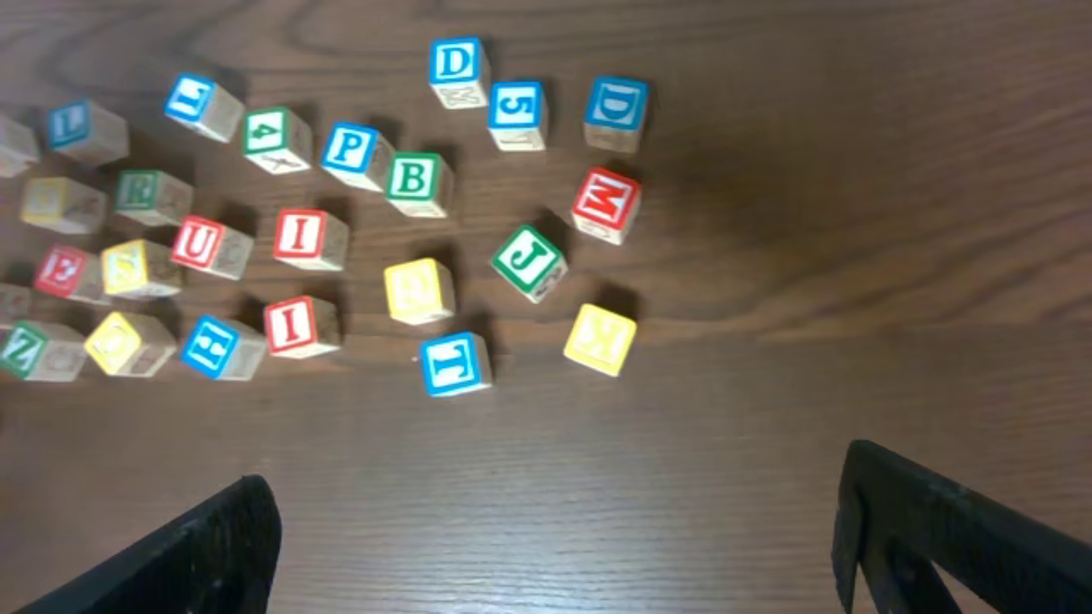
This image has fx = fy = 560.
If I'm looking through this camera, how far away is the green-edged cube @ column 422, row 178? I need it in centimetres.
32 centimetres.
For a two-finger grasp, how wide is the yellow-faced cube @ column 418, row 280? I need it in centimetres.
4 centimetres.
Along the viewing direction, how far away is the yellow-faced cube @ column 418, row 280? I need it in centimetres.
31 centimetres.
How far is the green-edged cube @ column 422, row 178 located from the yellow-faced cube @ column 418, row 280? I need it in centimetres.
6 centimetres.
